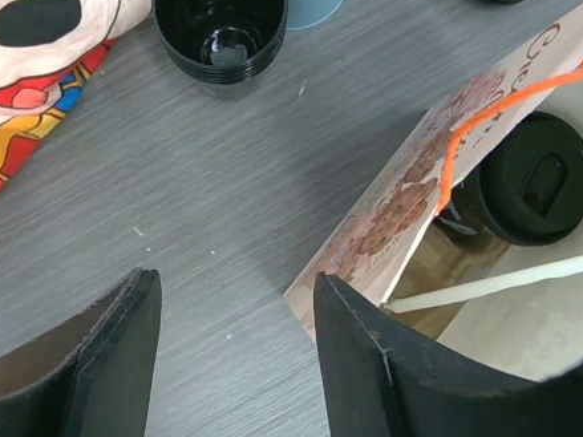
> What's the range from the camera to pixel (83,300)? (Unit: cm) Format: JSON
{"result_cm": 44.0}
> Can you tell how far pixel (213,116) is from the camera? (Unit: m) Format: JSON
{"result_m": 0.455}
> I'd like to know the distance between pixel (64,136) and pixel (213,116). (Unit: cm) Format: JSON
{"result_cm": 13.3}
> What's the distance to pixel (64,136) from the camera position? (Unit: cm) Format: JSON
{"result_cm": 44.5}
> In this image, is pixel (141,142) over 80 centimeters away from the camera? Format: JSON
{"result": false}
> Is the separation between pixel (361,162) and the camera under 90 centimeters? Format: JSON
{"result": true}
